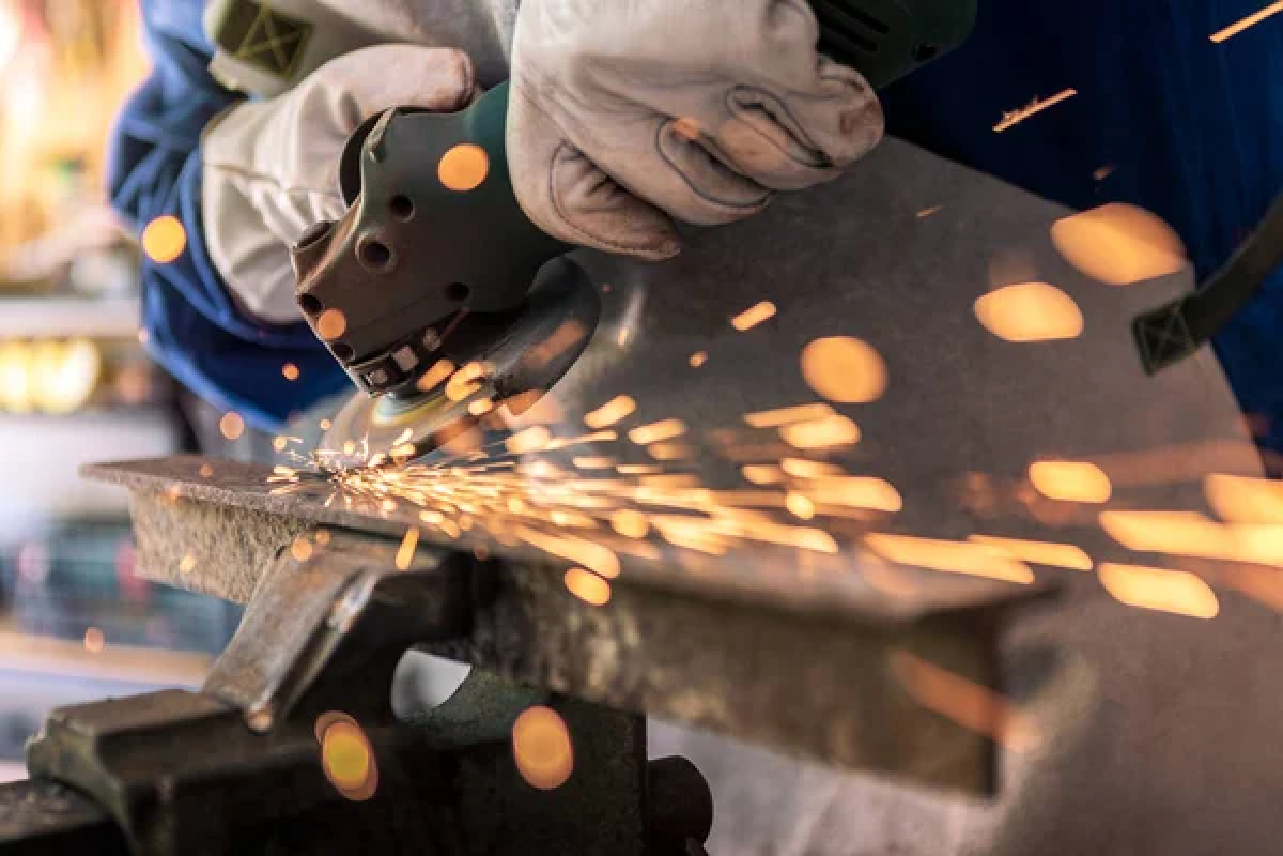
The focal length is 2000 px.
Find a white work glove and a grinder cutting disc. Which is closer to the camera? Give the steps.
White work glove: pixel (304, 161), depth: about 87.4 cm
Grinder cutting disc: pixel (480, 369), depth: about 76.5 cm
Depths: 76.5 < 87.4
Answer: grinder cutting disc
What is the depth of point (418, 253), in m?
0.75
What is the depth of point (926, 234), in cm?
74.8
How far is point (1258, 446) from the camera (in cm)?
72.4
